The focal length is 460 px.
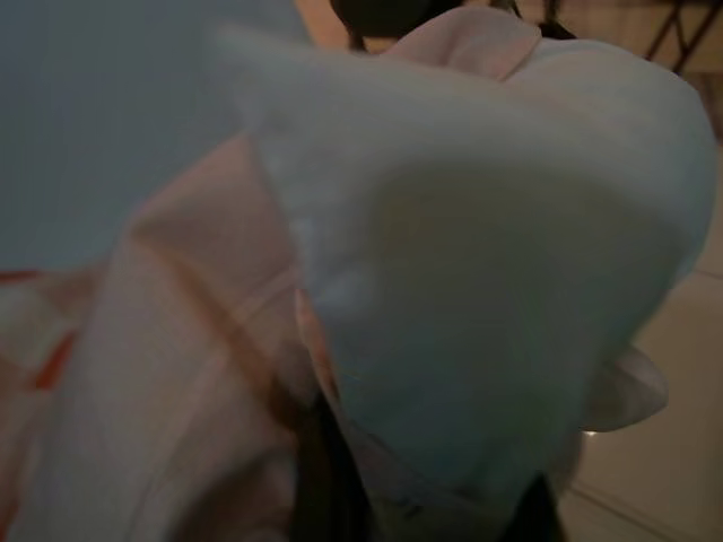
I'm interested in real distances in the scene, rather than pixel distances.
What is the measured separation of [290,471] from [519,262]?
0.048 meters

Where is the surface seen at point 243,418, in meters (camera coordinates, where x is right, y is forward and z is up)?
(-0.019, 0.074, -0.025)

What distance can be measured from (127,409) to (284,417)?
0.027m

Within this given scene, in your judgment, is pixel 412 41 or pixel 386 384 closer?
pixel 386 384

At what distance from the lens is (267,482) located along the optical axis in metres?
0.072

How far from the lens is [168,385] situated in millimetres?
76

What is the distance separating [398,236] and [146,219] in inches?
2.15

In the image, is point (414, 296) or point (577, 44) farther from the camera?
point (577, 44)

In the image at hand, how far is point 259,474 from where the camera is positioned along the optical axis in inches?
2.84

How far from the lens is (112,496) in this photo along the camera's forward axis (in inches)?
2.92

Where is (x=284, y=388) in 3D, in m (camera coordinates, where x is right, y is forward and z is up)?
(-0.013, 0.078, -0.021)

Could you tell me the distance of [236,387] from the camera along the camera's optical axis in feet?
0.250

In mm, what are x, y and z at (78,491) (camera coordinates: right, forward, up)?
(-48, 78, -39)

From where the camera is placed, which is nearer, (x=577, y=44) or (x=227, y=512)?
(x=227, y=512)

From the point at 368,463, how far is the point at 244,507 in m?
0.022

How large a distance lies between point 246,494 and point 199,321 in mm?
30

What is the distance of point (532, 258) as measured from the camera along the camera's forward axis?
7.1cm

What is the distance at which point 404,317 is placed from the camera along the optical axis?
70mm

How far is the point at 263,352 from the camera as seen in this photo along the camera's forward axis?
0.270 ft

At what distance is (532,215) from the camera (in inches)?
2.78
